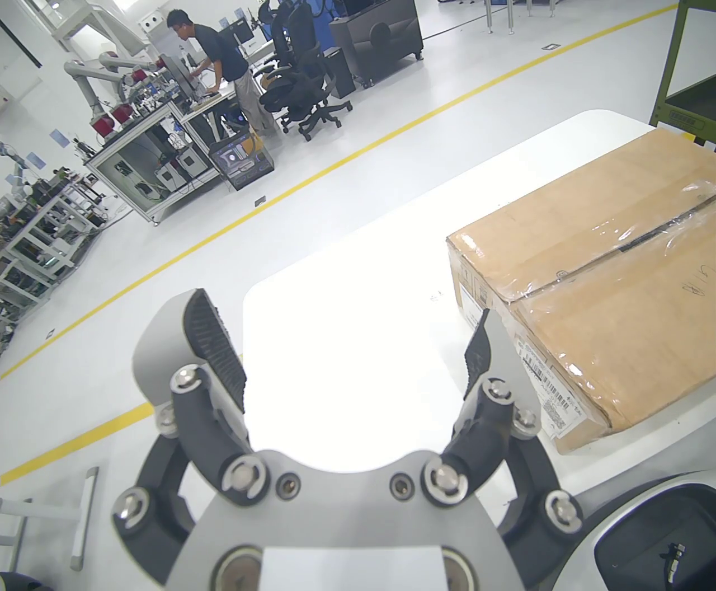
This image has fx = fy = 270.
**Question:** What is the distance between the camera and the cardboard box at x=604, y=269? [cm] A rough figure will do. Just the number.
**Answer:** 23

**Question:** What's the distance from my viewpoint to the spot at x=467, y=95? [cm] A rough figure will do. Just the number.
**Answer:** 212

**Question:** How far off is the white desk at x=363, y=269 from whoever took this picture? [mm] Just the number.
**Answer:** 587

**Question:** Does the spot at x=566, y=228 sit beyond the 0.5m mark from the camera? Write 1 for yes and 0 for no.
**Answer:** 0

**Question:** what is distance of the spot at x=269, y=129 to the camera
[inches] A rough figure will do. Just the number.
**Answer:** 131

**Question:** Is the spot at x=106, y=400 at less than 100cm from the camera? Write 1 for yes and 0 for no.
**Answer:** 0

